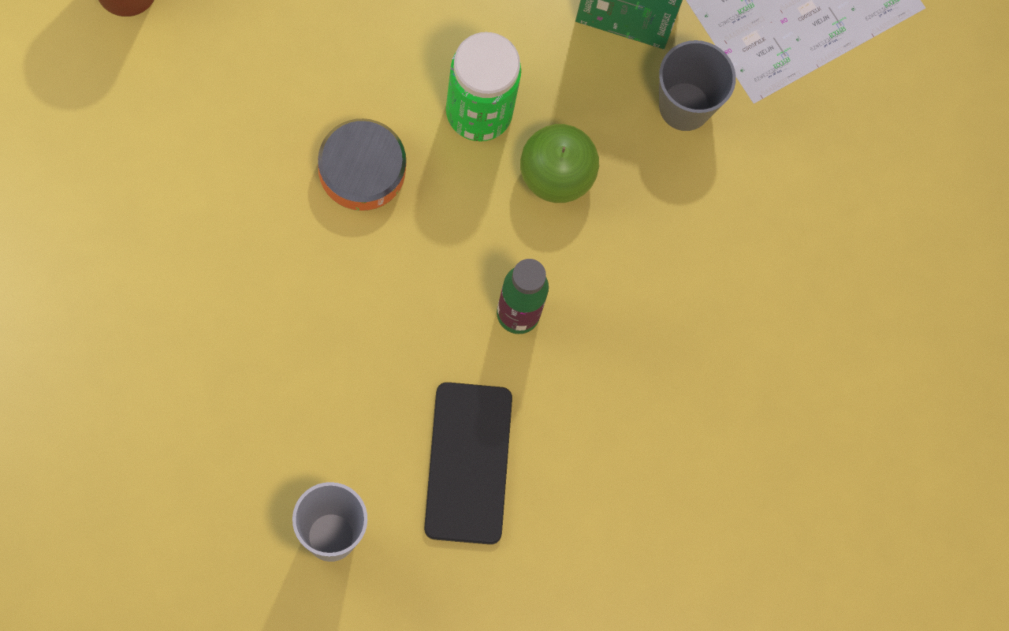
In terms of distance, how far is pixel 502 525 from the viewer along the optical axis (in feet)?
6.574

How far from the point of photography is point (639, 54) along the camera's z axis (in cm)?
214.4

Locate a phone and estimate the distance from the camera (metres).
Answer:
(468, 463), 2.015 metres

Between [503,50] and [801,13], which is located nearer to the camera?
[503,50]

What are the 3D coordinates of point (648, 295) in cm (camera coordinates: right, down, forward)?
(14.0, -2.0, 207.9)

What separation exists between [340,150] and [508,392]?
0.283 m

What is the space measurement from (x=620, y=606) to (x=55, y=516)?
531 millimetres

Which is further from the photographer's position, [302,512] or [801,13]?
[801,13]

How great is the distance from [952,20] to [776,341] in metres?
0.391

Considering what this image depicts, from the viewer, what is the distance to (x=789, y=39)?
215.9cm

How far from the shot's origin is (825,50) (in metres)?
2.159

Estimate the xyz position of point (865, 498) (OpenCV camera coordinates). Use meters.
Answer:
(0.343, 0.175, 2.041)

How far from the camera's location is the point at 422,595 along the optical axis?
6.523ft

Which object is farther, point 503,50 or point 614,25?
point 614,25

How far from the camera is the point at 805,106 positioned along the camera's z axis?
2.142m

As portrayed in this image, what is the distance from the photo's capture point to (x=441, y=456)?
6.612 feet

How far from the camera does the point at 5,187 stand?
206.3 centimetres

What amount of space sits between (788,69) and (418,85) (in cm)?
37.1
